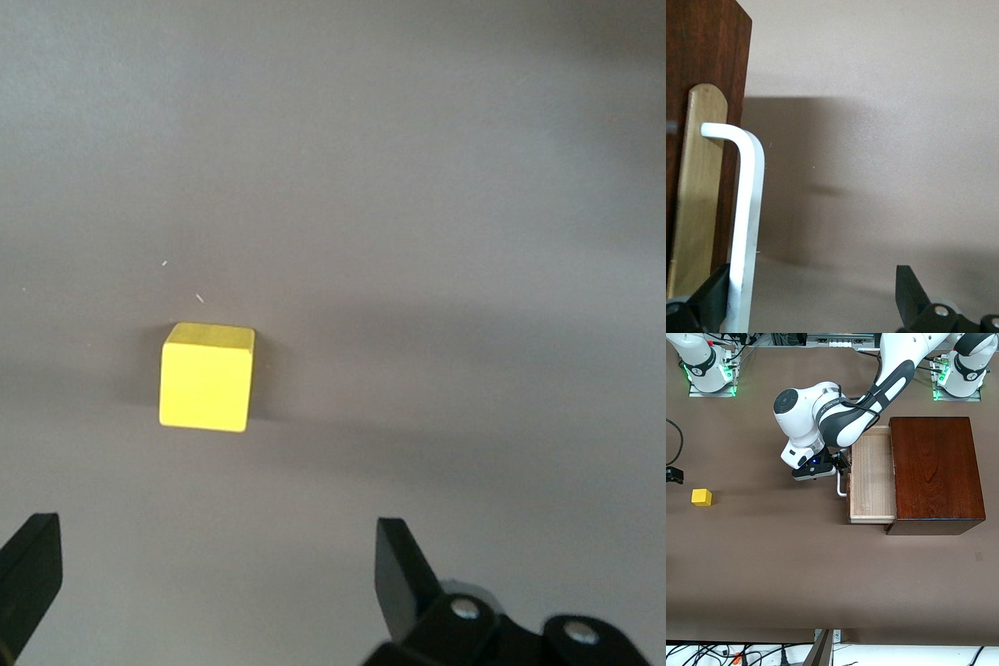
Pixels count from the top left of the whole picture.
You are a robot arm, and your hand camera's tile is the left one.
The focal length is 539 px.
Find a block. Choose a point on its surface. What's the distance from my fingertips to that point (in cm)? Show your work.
Where the fingertips would meet: pixel (223, 530), depth ≈ 16.4 cm
Block: pixel (207, 379), depth ≈ 29.7 cm
Ahead = object depth - fingertip depth = 29.7 - 16.4 = 13.3 cm
Right of the fingertips ≈ -1.7 cm
Down from the fingertips ≈ -3.5 cm
Total distance = √(ahead² + right² + down²) = √(13.3² + (-1.7)² + (-3.5)²) = 13.9 cm
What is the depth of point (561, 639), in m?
0.10
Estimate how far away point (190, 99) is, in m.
0.30
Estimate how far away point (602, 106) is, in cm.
30.2
